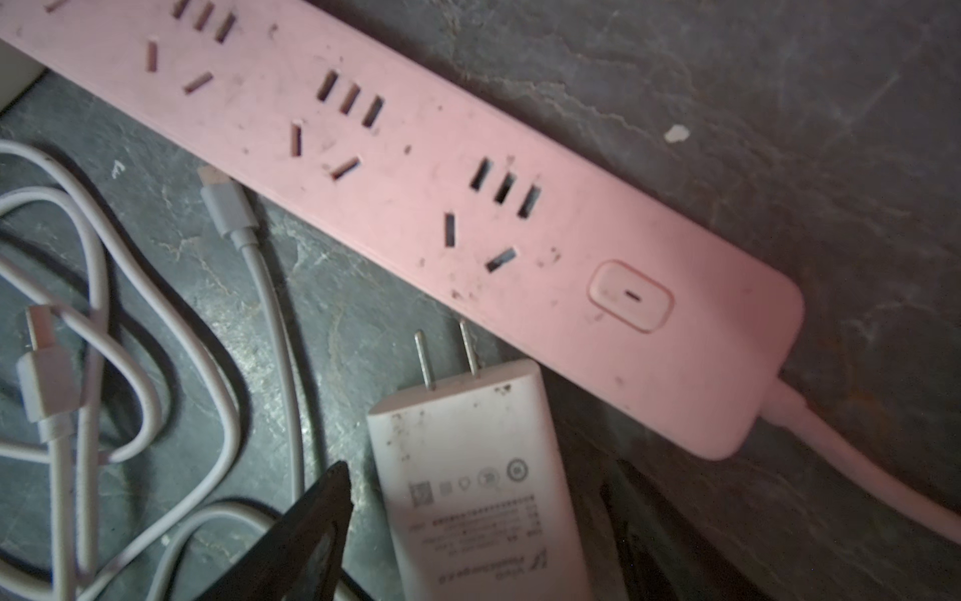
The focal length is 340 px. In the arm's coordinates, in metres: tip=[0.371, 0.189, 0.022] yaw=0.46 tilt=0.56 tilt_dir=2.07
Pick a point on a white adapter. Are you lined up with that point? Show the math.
White adapter: pixel (485, 537)
Spot straight below the gripper: (476, 486)
Gap right in the image ≈ 0.002 m
Gap up in the image ≈ -0.005 m
Image right, in the arm's axes = (cos(yaw), sin(yaw)) = (cos(0.46), sin(0.46)) = (0.896, 0.444)
Image up, in the arm's axes = (-sin(yaw), cos(yaw)) = (-0.444, 0.896)
Move = gap right × image right + gap up × image up = 0.002 × (0.896, 0.444) + (-0.005) × (-0.444, 0.896) = (0.004, -0.004) m
Target = tip + move = (0.371, 0.189) + (0.004, -0.004) = (0.375, 0.185) m
Distance to move = √(0.004² + (-0.004)²) = 0.006 m
Lined up (within 0.02 m)? 0.006 < 0.02, so yes
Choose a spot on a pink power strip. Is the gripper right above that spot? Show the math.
Pink power strip: pixel (608, 286)
Spot straight below the gripper: (476, 486)
Gap right in the image ≈ 0.031 m
Gap up in the image ≈ 0.051 m
Image right, in the arm's axes = (cos(yaw), sin(yaw)) = (cos(0.46), sin(0.46)) = (0.896, 0.444)
Image up, in the arm's axes = (-sin(yaw), cos(yaw)) = (-0.444, 0.896)
Move = gap right × image right + gap up × image up = 0.031 × (0.896, 0.444) + 0.051 × (-0.444, 0.896) = (0.005, 0.059) m
Target = tip + move = (0.371, 0.189) + (0.005, 0.059) = (0.376, 0.248) m
Distance to move = √(0.005² + 0.059²) = 0.059 m
Lined up (within 0.02 m)? 0.059 ≥ 0.02, so no
